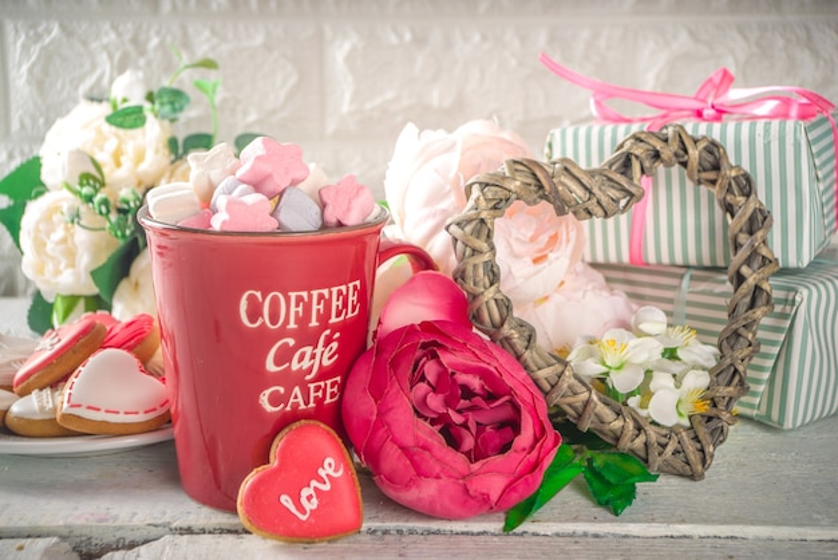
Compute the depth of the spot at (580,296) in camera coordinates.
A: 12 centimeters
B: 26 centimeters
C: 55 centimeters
C
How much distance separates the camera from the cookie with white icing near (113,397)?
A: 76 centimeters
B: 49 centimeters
B
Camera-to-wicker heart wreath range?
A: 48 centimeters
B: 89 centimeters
A
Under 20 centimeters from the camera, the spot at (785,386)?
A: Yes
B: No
B
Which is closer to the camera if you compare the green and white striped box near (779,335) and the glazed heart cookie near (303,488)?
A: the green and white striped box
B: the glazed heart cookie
B
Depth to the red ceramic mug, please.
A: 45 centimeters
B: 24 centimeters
A
